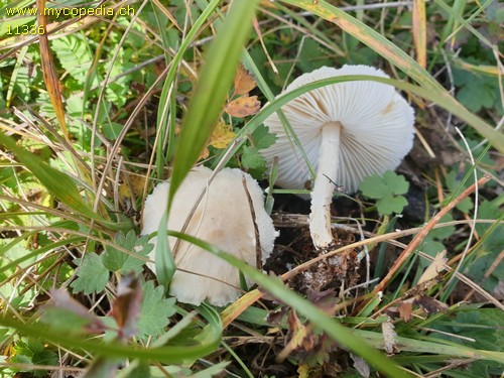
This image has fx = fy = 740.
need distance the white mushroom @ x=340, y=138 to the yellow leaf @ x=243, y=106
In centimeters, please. About 7.1 centimeters
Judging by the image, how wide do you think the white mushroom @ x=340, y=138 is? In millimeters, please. About 54 millimeters
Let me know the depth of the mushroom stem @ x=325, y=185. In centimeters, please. About 28.3 centimeters
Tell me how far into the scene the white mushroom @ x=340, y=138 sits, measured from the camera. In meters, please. About 0.321 meters
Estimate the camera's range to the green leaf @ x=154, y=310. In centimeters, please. About 22.3 centimeters
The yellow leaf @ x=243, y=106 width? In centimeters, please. About 0.7 centimeters
